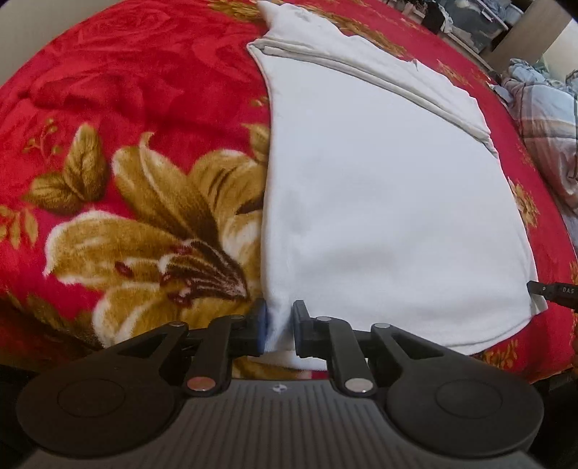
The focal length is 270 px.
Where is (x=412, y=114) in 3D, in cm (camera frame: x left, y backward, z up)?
(-18.4, -31.8, 17.8)

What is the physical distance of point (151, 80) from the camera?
0.20 m

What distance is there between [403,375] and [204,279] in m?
0.13

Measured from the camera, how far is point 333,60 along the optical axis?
0.30m

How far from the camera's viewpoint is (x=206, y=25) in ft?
0.93

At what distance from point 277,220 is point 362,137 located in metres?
0.14

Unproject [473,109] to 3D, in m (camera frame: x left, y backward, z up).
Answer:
(-0.404, -0.412, 0.279)

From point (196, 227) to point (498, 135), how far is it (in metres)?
0.82

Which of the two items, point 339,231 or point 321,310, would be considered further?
point 339,231

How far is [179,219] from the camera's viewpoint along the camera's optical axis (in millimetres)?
169

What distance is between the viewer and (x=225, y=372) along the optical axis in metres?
0.07

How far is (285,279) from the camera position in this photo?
0.16 meters

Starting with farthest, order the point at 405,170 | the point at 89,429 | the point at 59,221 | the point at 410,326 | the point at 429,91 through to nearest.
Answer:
the point at 429,91
the point at 405,170
the point at 410,326
the point at 59,221
the point at 89,429

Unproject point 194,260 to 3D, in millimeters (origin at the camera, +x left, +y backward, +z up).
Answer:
(55, -163, -12)

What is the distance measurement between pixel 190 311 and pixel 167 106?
0.559ft

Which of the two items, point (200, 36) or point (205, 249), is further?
point (200, 36)

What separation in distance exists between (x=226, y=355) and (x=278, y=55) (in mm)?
335

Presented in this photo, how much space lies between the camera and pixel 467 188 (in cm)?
29.5

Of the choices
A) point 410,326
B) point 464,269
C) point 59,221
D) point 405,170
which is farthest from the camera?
point 405,170

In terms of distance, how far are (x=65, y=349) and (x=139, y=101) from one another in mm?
203

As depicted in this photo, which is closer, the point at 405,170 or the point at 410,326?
the point at 410,326

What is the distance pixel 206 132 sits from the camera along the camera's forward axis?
20.1 centimetres

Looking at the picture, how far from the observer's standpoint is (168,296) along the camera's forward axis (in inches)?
5.85
